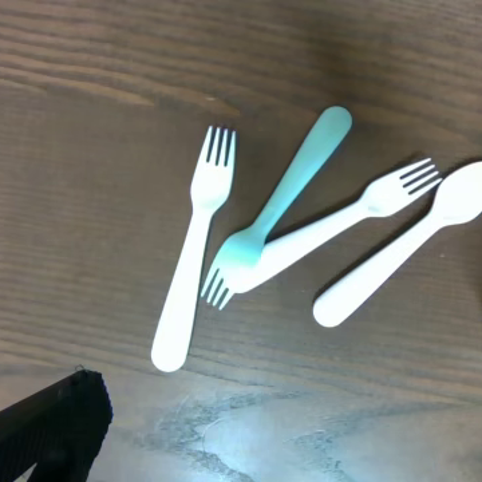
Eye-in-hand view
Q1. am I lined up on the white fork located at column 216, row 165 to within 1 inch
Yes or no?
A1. no

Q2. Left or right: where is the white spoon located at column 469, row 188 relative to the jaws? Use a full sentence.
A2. For alignment with the white spoon located at column 469, row 188, the direction of travel is right.

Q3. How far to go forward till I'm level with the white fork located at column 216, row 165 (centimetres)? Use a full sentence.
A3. Only counting the approach direction, the white fork located at column 216, row 165 is forward of the fingertip plane by 21.7 centimetres.

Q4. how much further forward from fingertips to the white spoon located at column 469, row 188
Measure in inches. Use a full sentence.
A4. The white spoon located at column 469, row 188 lies ahead of the gripper tips, along the gripper axis, by 8.5 inches.

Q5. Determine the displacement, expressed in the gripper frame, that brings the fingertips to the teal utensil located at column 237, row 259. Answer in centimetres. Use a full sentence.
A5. In the gripper's own frame, the offset from the fingertips to the teal utensil located at column 237, row 259 is 4.5 centimetres to the left, 6.3 centimetres down and 18.0 centimetres forward.

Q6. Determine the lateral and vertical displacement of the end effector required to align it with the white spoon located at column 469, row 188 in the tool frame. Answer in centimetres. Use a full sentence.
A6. To line the gripper up with the white spoon located at column 469, row 188 in its own frame, it should move 11.3 centimetres to the right and 2.7 centimetres down.

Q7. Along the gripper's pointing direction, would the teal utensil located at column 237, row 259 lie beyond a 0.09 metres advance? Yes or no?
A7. yes

